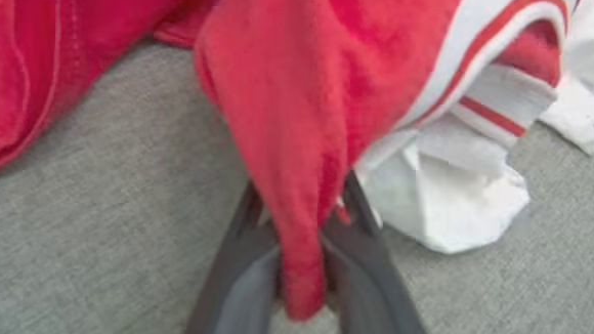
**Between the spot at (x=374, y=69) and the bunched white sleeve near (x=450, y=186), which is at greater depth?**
The bunched white sleeve near (x=450, y=186)

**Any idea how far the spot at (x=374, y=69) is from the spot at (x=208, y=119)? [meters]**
0.077 meters

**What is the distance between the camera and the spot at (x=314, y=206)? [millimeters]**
81 millimeters

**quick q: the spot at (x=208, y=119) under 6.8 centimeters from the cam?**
No

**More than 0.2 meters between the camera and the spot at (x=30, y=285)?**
No

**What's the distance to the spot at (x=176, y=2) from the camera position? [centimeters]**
15.4 centimeters

